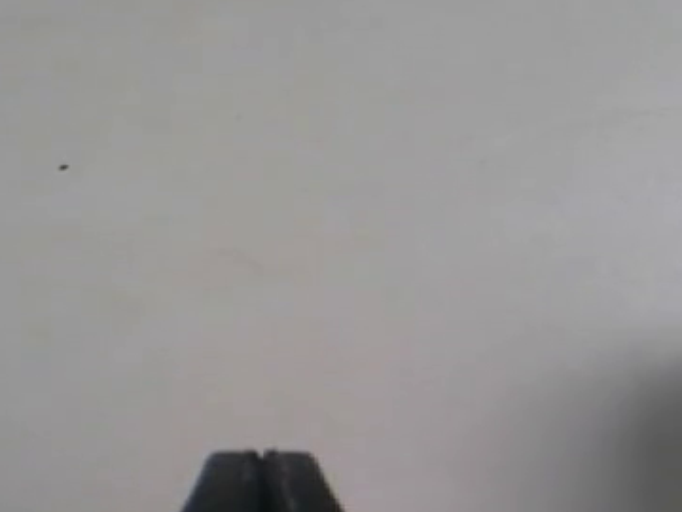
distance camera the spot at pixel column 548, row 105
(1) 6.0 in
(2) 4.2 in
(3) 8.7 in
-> 3
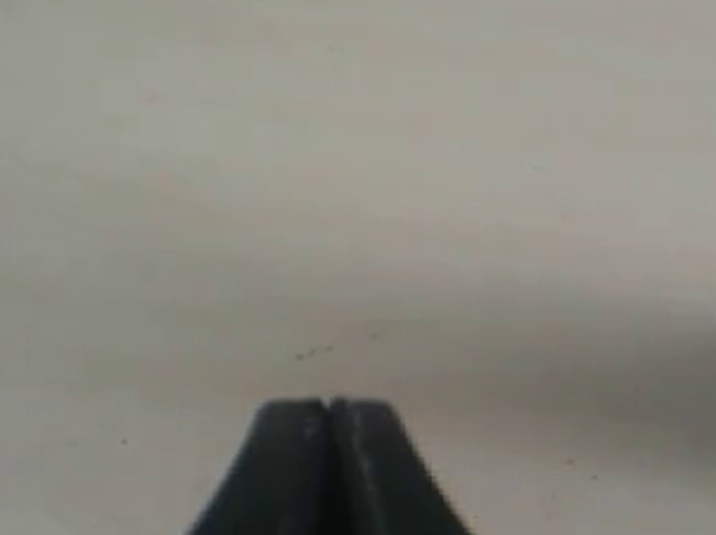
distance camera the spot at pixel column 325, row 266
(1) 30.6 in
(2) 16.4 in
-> 2
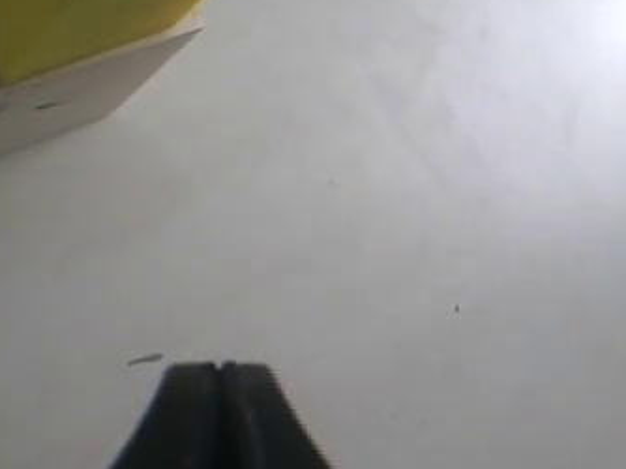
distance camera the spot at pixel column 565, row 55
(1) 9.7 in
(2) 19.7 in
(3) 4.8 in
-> 2
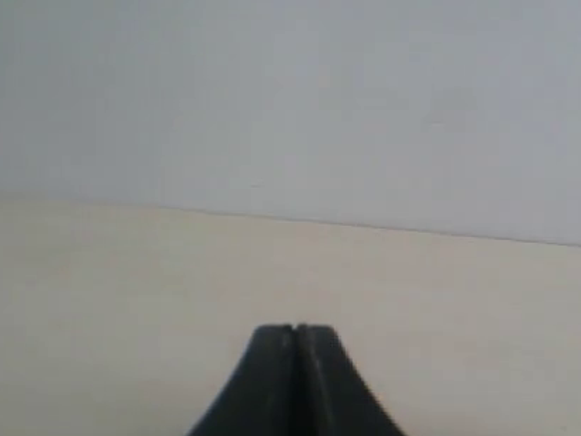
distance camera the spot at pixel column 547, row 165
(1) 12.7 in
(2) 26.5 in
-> 2
